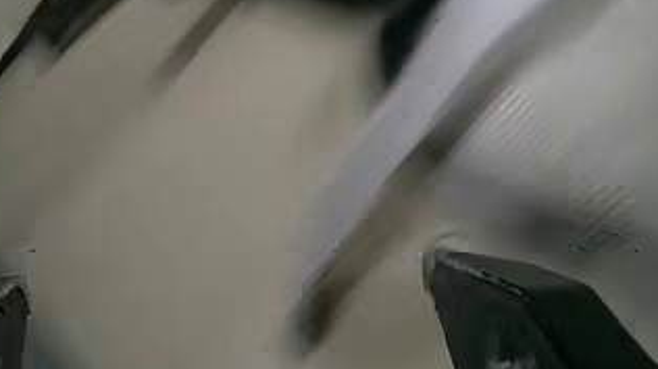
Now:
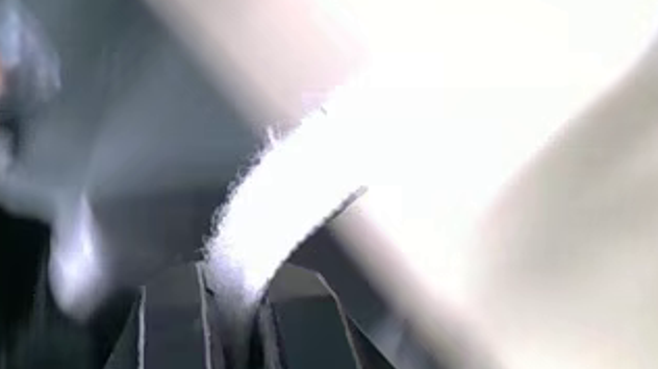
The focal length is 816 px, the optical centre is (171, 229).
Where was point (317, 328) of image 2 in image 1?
on the gripper
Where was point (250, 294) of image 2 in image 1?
moved
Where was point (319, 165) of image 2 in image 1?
moved
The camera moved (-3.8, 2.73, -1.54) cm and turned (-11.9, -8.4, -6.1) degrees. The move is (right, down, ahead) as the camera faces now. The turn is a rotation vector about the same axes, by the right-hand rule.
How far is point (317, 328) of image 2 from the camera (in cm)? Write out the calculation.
Same point in image 1: it moves with the camera, so can't triangulate
Depth by eye ≈ 7.5 cm
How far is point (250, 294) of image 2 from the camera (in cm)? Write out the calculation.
Same point in image 1: it moved, so can't triangulate
Depth by eye ≈ 8.1 cm
